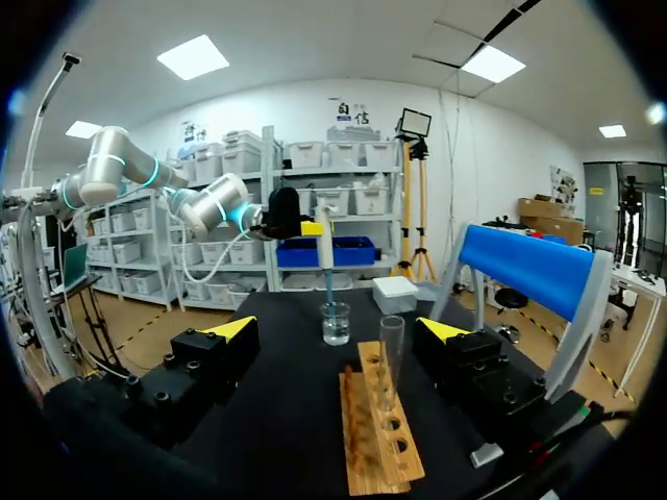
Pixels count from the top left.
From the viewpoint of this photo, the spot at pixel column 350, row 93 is 2.15 metres away.
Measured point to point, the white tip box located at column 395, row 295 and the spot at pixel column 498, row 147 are 3.16 metres apart.
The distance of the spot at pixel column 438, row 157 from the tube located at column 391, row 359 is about 2.67 metres.
